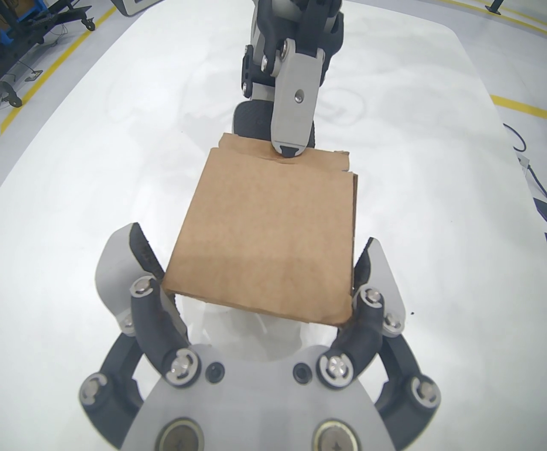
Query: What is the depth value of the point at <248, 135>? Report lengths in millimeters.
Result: 132mm
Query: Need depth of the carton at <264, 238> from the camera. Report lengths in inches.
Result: 3.9in
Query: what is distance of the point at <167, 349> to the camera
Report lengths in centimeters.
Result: 6.1cm
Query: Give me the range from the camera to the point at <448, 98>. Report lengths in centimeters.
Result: 26.8cm
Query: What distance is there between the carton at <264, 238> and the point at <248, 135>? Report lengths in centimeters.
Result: 7.5cm
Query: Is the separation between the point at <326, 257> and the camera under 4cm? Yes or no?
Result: No
